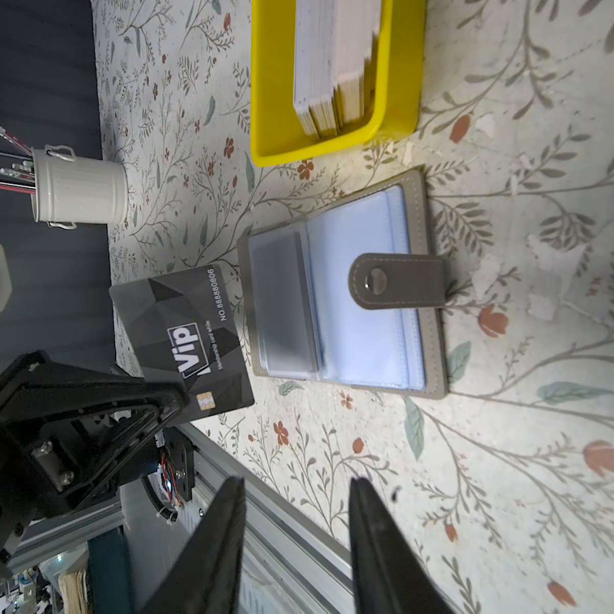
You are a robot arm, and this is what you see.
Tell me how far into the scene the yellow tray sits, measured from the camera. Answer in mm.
Roughly 148 millimeters

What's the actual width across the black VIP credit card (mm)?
Roughly 53 millimeters

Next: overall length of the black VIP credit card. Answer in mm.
Roughly 82 millimeters

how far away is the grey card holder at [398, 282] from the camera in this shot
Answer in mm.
Roughly 141 millimeters

